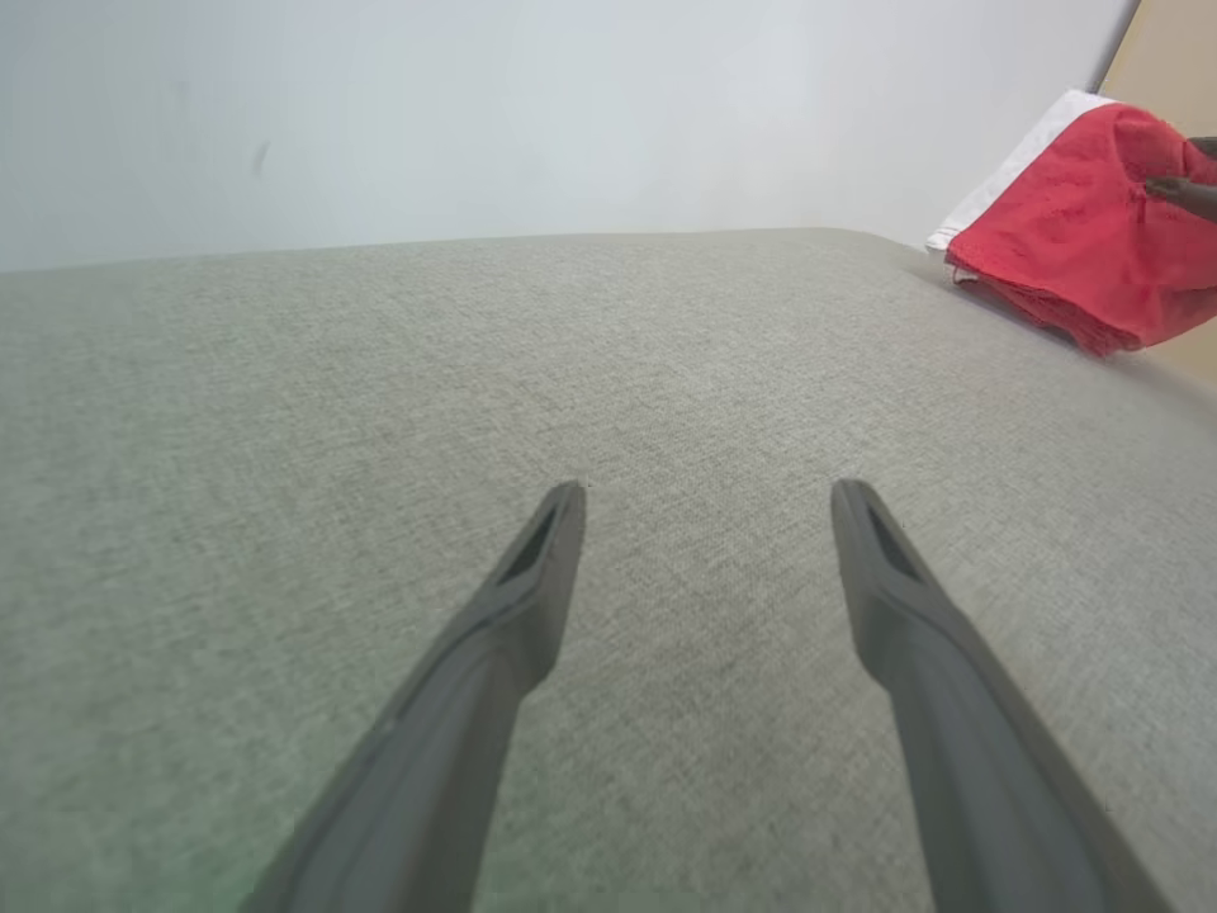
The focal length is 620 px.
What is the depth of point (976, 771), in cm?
6.4
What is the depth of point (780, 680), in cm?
11.6
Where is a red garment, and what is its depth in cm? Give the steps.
Location: (1120, 270)
Endpoints: (1033, 161), (1194, 326)
Apparent span = √((1194 − 1033)² + (326 − 161)²) = 231 px
Real span ≈ 13.8 cm
Depth = focal length × real span / apparent span = 620 × 13.8 / 231 = 37.0 cm
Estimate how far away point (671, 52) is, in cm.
49.6
